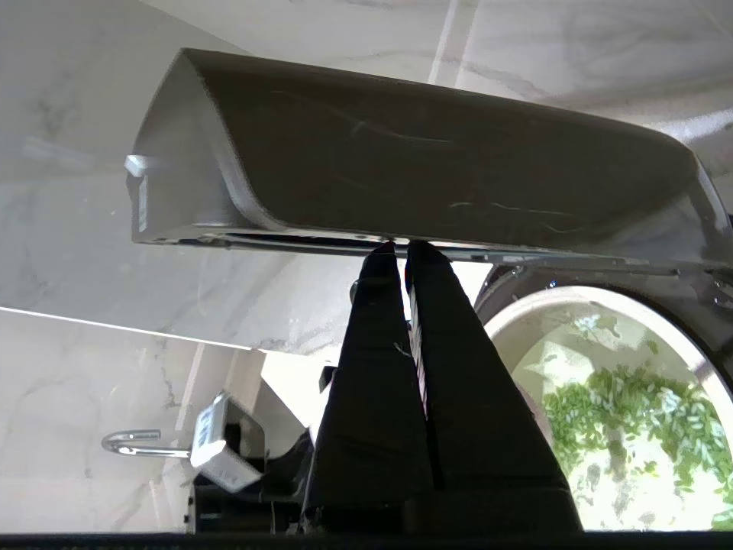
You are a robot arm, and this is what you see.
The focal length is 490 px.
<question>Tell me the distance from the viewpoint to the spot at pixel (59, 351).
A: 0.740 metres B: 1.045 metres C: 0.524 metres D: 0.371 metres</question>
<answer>B: 1.045 metres</answer>
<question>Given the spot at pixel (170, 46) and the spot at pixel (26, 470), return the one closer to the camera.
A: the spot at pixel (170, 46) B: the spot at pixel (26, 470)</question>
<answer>A: the spot at pixel (170, 46)</answer>
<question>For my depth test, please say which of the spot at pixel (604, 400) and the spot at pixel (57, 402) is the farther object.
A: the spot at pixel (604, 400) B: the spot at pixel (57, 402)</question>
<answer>B: the spot at pixel (57, 402)</answer>
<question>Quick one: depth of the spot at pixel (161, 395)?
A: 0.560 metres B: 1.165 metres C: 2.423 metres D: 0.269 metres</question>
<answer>B: 1.165 metres</answer>
